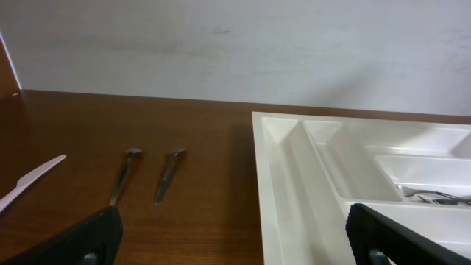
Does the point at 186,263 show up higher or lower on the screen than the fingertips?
The point at 186,263 is lower in the picture.
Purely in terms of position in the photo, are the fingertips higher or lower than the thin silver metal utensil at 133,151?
The fingertips are lower in the photo.
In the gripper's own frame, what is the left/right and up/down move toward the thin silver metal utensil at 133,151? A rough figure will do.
The gripper should go 18 cm to the left and 14 cm down.
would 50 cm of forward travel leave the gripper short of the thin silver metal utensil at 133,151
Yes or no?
No
